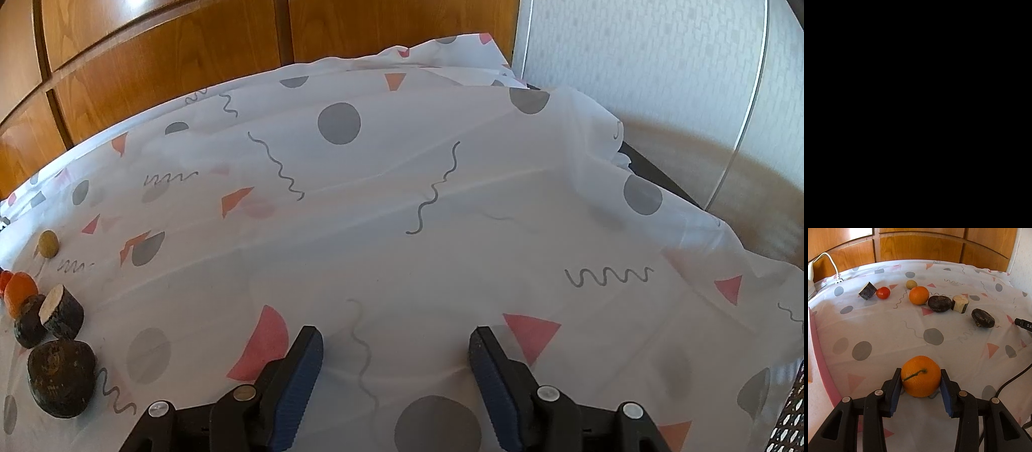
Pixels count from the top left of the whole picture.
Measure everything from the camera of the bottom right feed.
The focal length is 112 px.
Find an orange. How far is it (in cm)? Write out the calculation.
Pixel: (920, 376)
Opposite edges: (900, 376), (941, 376)
Apparent span = 941 - 900 = 41 px
Physical span ~ 3.7 cm
Distance from the camera = focal length * physical span / apparent span = 112 * 3.7 / 41 = 10.1 cm
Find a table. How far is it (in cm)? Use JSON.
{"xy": [885, 329], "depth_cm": 16.3}
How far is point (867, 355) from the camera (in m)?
0.133
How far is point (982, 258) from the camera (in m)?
0.392
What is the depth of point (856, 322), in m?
0.168
